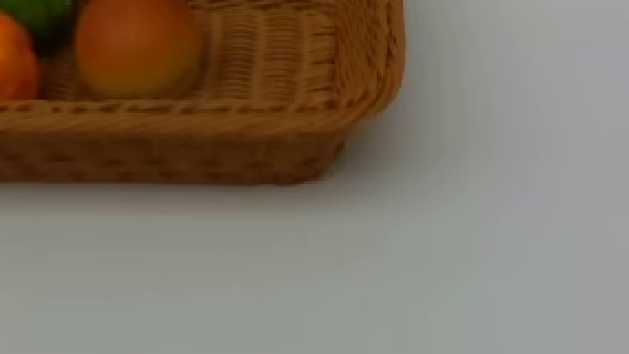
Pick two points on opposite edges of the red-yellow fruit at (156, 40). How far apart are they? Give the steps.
True size ≈ 6.6 cm
Edge pixels: (75, 40), (203, 40)
Size in the image = 203 − 75 = 128 px
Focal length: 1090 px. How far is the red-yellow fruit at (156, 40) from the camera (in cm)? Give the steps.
Distance from the camera = focal length × true size ÷ size in the image = 1090 × 6.6 ÷ 128 = 56.2 cm
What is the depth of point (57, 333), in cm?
49.8
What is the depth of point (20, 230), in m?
0.548
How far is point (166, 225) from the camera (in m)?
0.540
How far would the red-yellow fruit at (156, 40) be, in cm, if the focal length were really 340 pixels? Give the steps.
Distance from the camera = focal length × true size ÷ size in the image = 340 × 6.6 ÷ 128 = 17.5 cm
